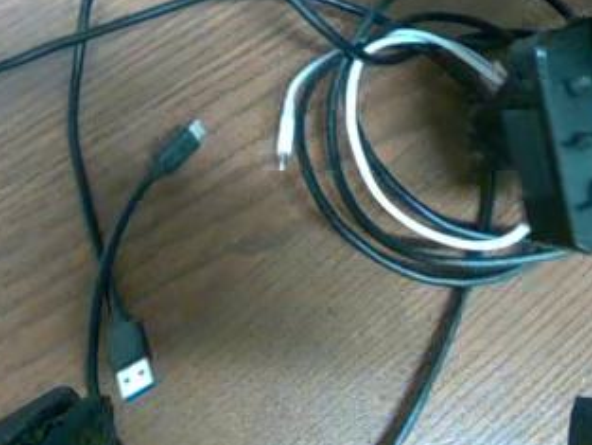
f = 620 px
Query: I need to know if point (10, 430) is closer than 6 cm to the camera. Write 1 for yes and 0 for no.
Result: 0
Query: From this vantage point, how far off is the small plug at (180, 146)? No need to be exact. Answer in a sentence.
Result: As far as I can tell, the small plug at (180, 146) is 28 cm from the camera.
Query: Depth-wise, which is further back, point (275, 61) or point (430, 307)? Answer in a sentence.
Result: Comparing how far point (275, 61) and point (430, 307) are from the camera, the farther is point (275, 61).
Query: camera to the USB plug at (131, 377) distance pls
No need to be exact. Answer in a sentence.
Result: Relative to the camera, the USB plug at (131, 377) sits at a depth of 25 cm.
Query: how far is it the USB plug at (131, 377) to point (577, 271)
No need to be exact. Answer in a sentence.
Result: Going straight from the USB plug at (131, 377) to point (577, 271) covers 19 cm.
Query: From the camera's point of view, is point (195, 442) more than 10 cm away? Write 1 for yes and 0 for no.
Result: 1
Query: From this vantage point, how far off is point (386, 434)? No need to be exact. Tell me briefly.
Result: From the lens, point (386, 434) is about 24 cm away.
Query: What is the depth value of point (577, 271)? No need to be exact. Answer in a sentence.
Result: From where the picture was taken, point (577, 271) is about 26 cm away.
